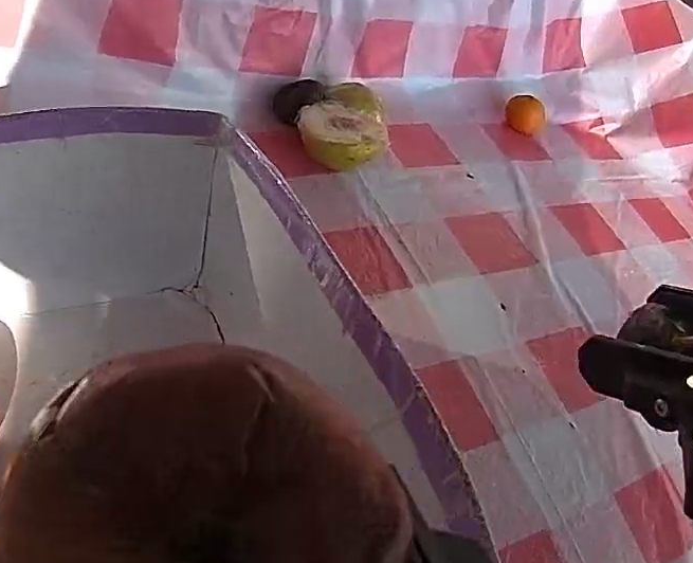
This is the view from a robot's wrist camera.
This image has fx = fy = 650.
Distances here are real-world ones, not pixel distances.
The segment joining the spot at (83, 56) and the spot at (344, 313) has a length of 11.0 inches.
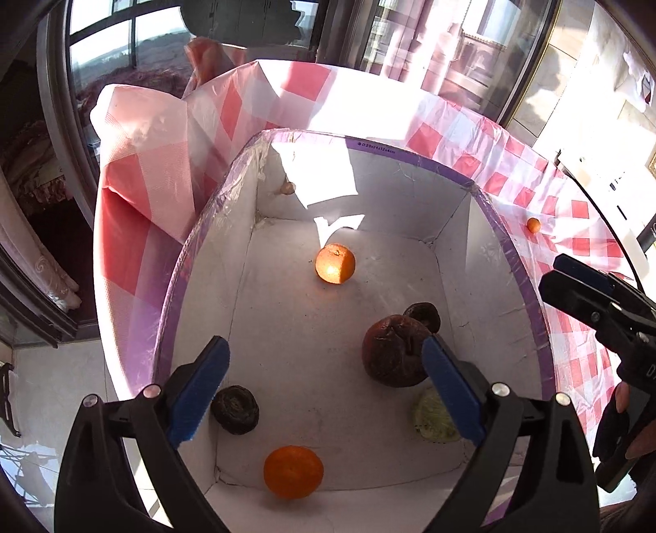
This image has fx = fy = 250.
The segment joining the spot at (360, 84) and the spot at (217, 458) has a length of 18.5 inches.
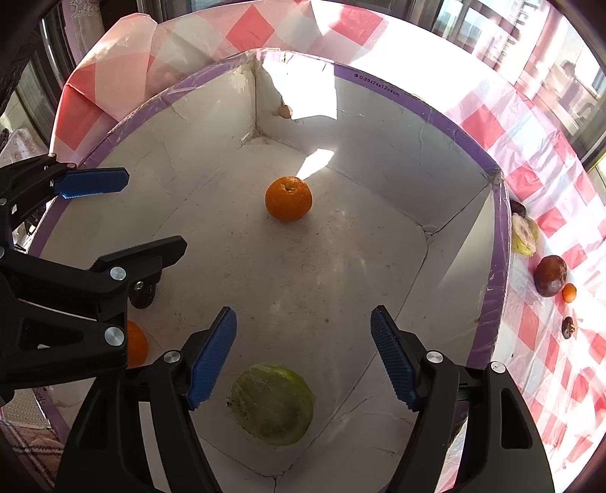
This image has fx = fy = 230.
The segment joining the spot at (415, 110) and the spot at (457, 334) has a length of 6.4 inches.
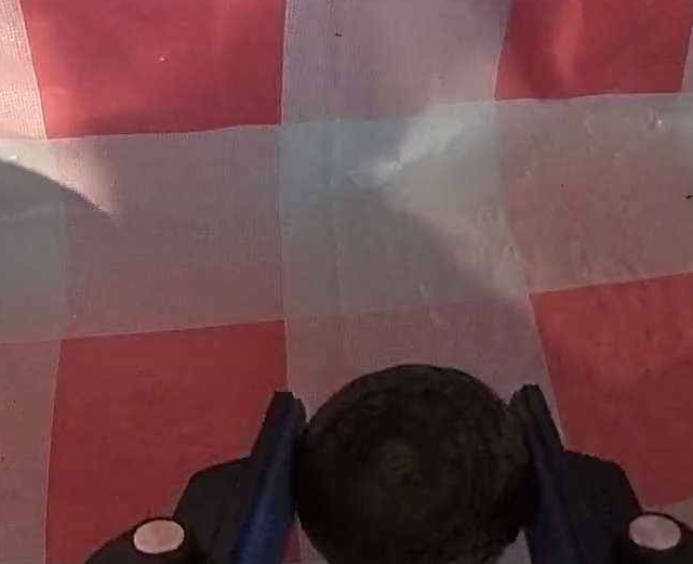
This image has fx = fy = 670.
The segment joining the spot at (477, 235) and the spot at (234, 125) has a length of 2.5 inches.
